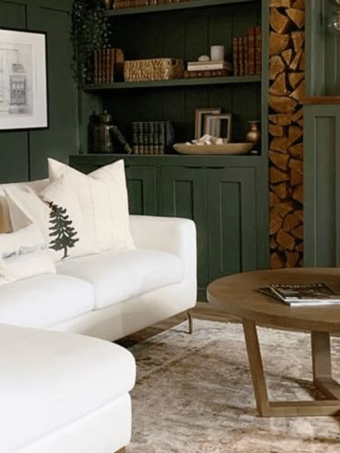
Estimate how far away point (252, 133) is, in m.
5.38
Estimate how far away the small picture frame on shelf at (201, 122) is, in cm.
580.5
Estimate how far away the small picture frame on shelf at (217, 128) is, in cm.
574.2
